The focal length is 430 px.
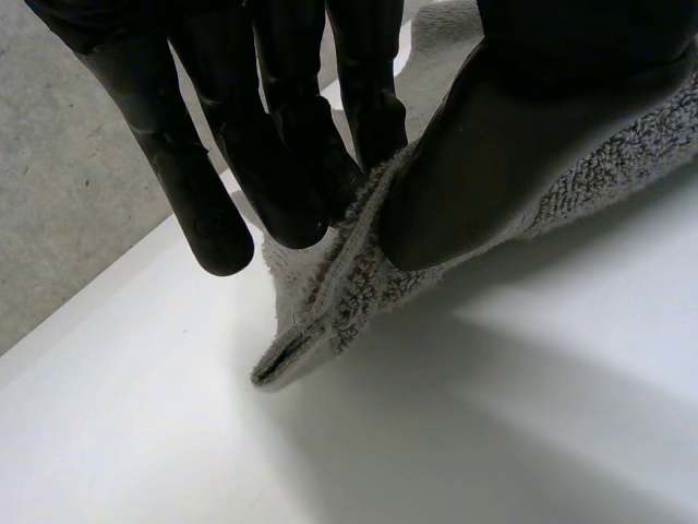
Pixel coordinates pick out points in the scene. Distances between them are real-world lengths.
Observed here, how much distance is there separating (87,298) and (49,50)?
30.7 centimetres

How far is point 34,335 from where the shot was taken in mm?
517

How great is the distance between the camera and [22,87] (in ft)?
1.677

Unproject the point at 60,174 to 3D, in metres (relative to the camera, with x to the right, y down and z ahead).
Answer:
(-0.373, -0.118, 0.547)

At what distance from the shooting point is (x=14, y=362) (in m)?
0.474

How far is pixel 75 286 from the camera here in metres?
0.578

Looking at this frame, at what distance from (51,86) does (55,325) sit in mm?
295

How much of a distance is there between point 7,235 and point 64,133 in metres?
0.146

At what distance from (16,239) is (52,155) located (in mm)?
115

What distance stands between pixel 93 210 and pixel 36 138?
0.344ft

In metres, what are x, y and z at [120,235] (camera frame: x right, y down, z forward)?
(-0.321, -0.043, 0.596)

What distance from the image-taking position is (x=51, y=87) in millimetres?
527

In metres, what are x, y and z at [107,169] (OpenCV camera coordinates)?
(-0.328, -0.130, 0.575)

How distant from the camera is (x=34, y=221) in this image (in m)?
0.541

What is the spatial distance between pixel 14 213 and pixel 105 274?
127 millimetres

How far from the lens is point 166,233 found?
564mm

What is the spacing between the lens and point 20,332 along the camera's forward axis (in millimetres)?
553

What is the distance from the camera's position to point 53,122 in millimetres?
533
